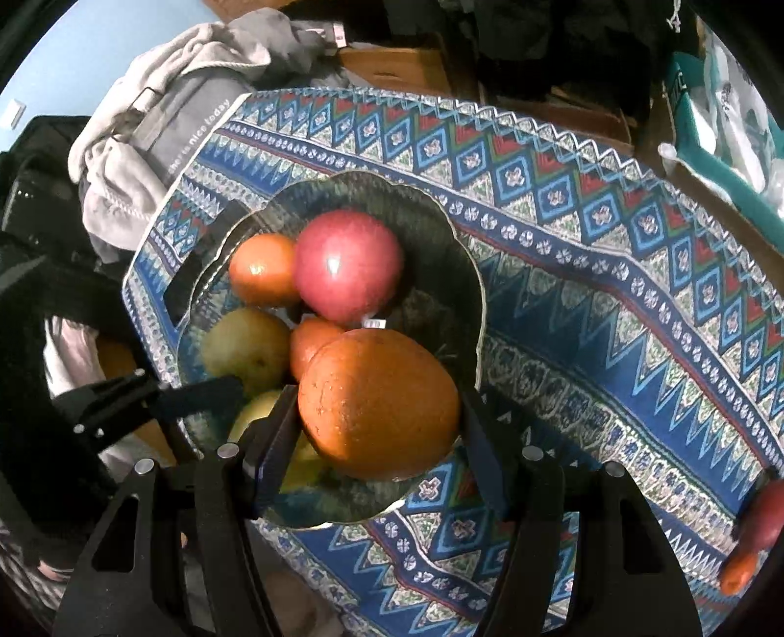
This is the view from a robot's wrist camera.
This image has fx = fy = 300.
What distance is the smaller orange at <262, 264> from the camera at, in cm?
That's 20.2 cm.

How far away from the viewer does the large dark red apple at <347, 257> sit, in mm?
Its depth is about 165 mm.

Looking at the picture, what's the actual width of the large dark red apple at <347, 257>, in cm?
I'd estimate 6.7 cm.

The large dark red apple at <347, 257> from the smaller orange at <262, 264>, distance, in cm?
It's about 7.5 cm.

